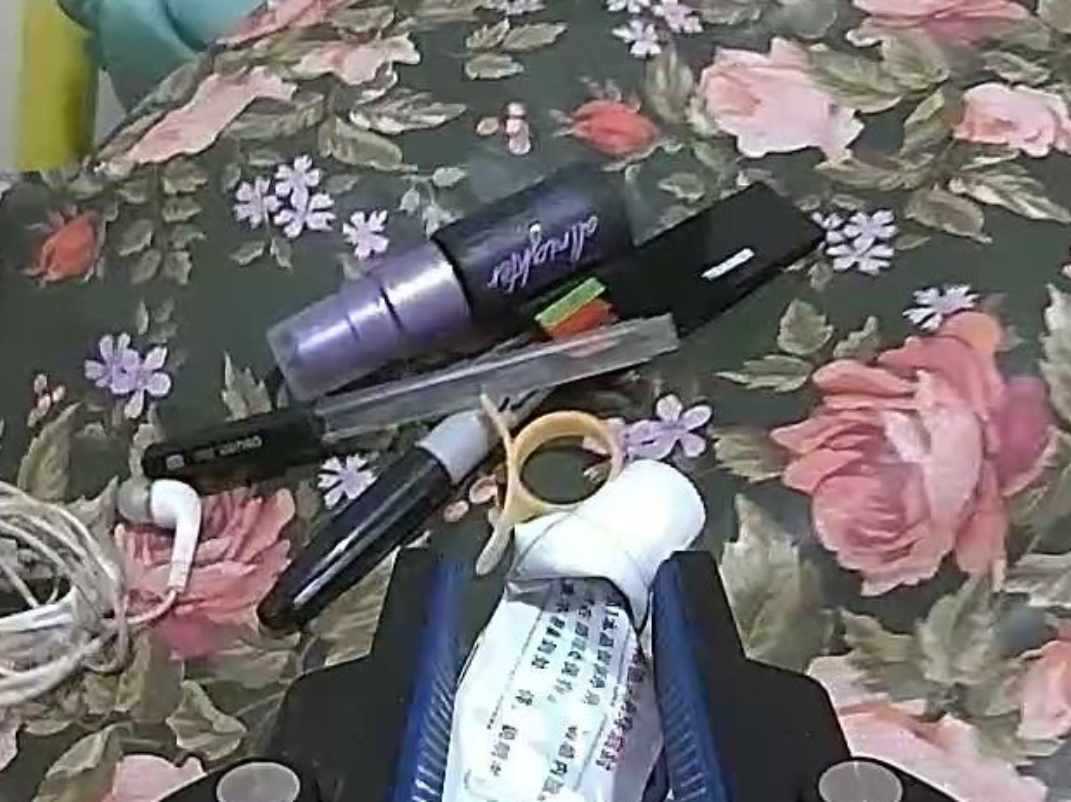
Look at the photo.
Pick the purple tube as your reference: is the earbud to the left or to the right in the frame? left
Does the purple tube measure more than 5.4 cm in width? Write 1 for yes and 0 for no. 0
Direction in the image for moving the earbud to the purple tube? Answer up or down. up
